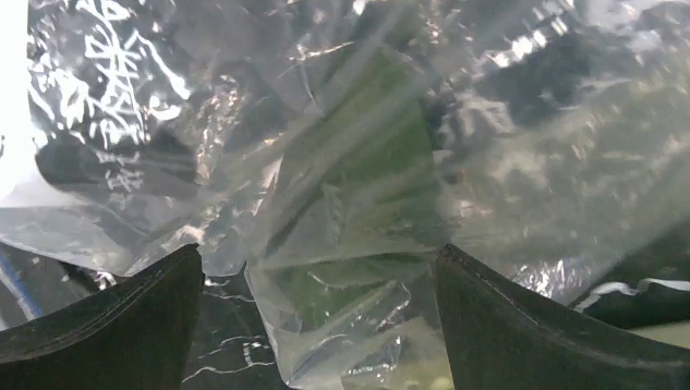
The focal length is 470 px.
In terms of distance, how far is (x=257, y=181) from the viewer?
0.633 ft

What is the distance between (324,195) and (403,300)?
0.06 meters

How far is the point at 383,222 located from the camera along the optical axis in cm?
19.3

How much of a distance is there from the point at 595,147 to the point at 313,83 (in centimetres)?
10.0

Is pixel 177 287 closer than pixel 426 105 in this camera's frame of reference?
Yes

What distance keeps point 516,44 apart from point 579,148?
0.04m

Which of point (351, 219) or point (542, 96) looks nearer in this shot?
point (542, 96)

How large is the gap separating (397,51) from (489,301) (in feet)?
0.33

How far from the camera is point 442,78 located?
0.17m

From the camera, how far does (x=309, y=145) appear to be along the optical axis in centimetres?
18.7

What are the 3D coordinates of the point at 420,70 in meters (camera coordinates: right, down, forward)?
(0.026, -0.044, 0.169)

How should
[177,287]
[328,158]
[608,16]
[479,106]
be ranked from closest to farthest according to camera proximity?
1. [177,287]
2. [608,16]
3. [479,106]
4. [328,158]

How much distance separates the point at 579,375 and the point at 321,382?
15.8cm

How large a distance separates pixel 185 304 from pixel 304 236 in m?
0.08

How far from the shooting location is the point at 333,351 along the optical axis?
0.670ft

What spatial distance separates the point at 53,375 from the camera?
65 millimetres

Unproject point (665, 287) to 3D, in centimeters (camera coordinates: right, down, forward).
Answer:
(11.0, 3.2, 16.6)

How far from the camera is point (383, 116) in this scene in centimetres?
17.8

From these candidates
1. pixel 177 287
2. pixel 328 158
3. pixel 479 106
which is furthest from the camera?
pixel 328 158

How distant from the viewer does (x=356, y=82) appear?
0.17 meters

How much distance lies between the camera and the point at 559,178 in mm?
166

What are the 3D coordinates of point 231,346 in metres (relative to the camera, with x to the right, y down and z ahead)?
(-0.067, 0.090, 0.276)
